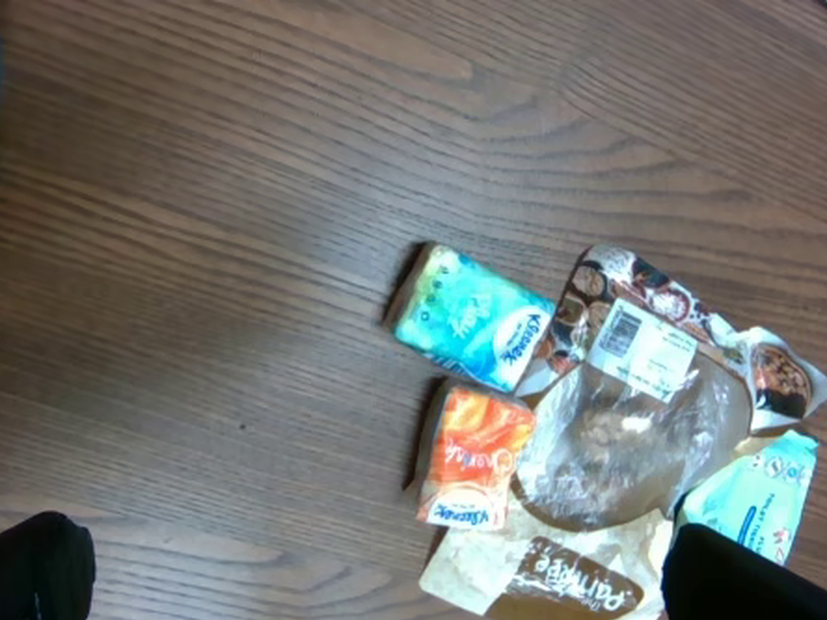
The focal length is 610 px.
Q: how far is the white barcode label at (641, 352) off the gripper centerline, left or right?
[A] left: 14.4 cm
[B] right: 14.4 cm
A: B
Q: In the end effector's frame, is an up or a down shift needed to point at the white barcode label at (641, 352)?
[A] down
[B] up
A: A
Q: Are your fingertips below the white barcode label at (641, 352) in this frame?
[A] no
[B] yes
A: B
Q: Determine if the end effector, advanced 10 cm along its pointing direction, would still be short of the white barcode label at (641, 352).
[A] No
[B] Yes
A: B
